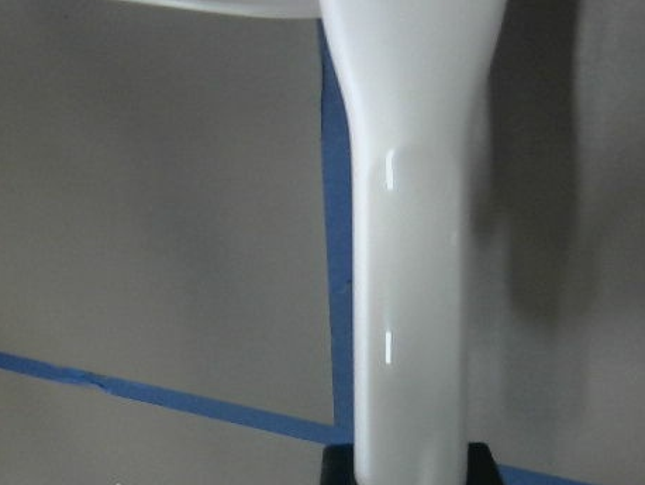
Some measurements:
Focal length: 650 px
Could you work out the distance between the surface at <465, 410> and the surface at <471, 11>, in centimeters? Digits only.
Answer:
8.1
Could you work out the distance between the surface at <9, 308> and the surface at <568, 17>, in centimeters? Digits only.
Answer:
25.9
Could you work out the distance between the surface at <583, 124> and the surface at <316, 78>, in centimeters? Digits only.
Answer:
8.1
depth from camera for the surface at <471, 11>
Report lengths in centimeters. Digits only.
Answer:
12.6
I'm trying to figure out if the surface at <583, 124> or the surface at <316, 78> is closer to the camera. Which?
Answer:
surface at <583, 124>
the camera and the surface at <9, 308> more than 16 cm apart?
Answer:
yes
What is the depth value of the surface at <135, 40>, in centimeters? Digits only.
Answer:
22.4
